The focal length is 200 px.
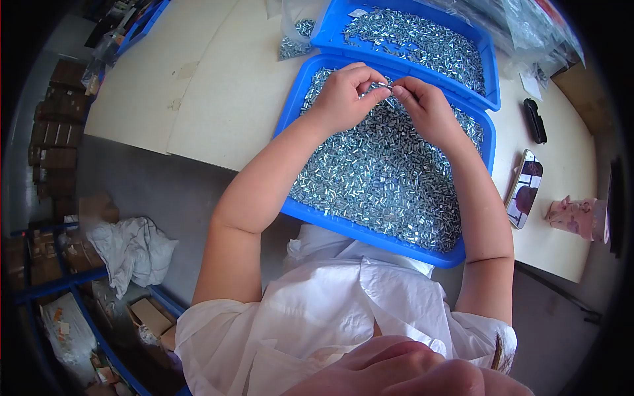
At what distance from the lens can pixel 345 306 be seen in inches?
8.70

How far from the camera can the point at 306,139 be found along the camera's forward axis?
252mm

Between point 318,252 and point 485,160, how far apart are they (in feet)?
1.34

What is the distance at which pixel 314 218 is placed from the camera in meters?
0.33

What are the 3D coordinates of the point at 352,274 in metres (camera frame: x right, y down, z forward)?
(0.056, 0.095, 0.273)

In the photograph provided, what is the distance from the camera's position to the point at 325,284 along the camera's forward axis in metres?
0.25

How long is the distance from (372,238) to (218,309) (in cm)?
24.7

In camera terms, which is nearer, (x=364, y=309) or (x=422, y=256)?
(x=364, y=309)

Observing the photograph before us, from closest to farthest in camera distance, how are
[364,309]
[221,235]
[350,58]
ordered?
[364,309] → [221,235] → [350,58]

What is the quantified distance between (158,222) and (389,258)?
1855 millimetres

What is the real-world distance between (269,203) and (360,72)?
212mm

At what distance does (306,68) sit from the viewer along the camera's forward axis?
0.997 feet

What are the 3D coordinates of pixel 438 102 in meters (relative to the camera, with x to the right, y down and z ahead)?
(0.151, -0.125, 0.188)

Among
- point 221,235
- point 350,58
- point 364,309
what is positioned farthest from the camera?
point 350,58

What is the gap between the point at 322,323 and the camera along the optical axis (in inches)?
7.92

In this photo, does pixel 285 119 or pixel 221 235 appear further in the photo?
pixel 285 119

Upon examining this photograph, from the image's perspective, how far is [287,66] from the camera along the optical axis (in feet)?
1.14

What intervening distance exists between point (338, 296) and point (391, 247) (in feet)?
0.42

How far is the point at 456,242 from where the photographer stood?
11.42 inches

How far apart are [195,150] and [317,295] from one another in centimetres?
39.6

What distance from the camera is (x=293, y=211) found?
1.113 ft

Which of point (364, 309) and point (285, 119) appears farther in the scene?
point (285, 119)

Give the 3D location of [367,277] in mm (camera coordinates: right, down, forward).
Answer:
(76, 99, 266)
